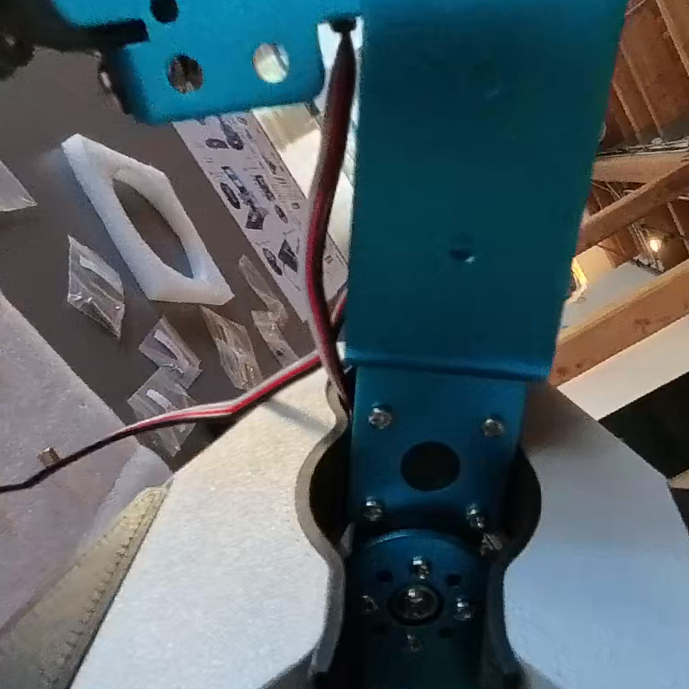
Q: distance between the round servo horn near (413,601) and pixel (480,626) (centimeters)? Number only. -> 1.1
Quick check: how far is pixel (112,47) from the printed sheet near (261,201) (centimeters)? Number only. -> 78.9
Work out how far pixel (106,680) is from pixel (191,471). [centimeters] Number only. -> 3.4
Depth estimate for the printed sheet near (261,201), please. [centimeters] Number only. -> 86.0
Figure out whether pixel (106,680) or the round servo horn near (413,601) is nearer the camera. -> pixel (106,680)
